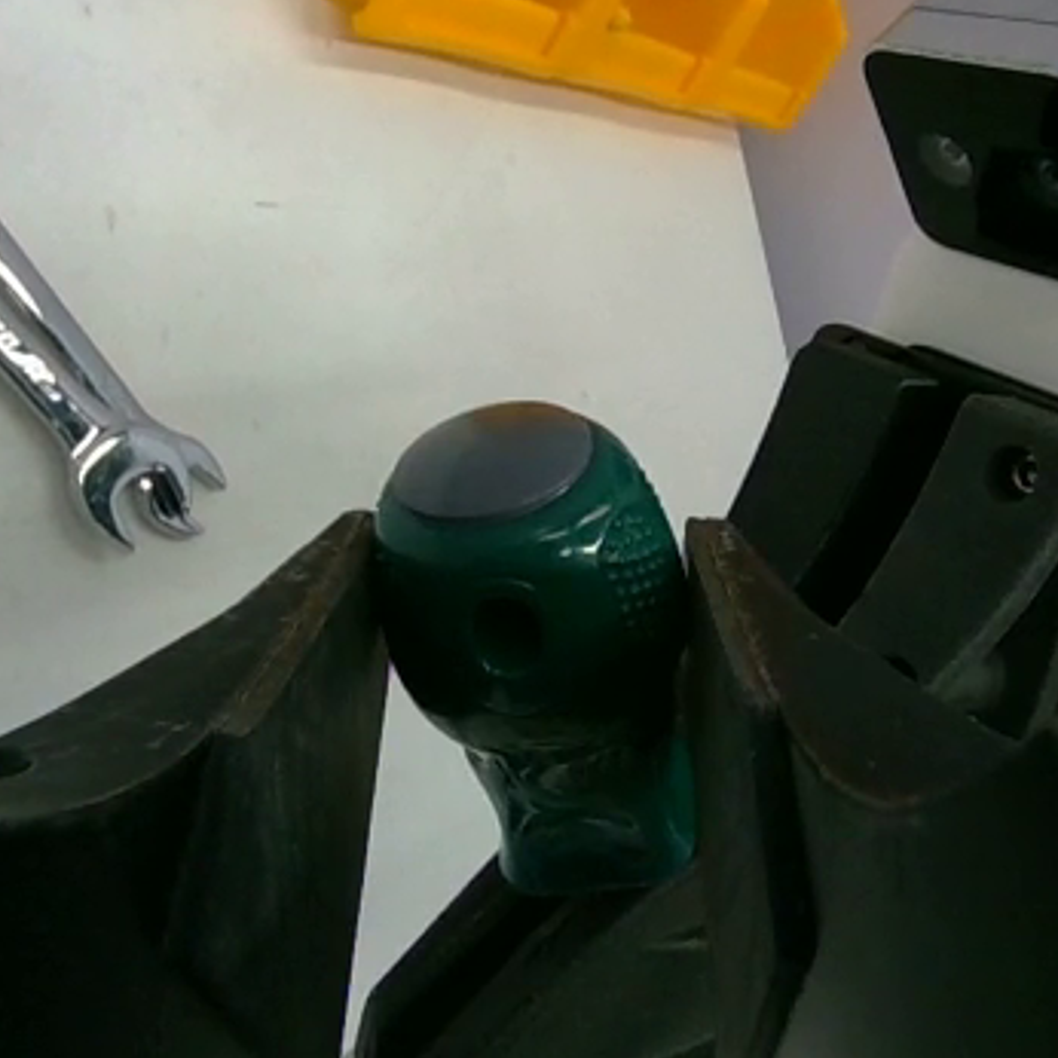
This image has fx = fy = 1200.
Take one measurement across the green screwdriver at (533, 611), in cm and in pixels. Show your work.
True size ≈ 5.9 cm
Edges: (509, 404), (567, 892)
Size in pixels = √((567 − 509)² + (892 − 404)²) = 491 px
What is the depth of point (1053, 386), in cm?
17.9
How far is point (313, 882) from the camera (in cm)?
10.3
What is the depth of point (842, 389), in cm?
18.2
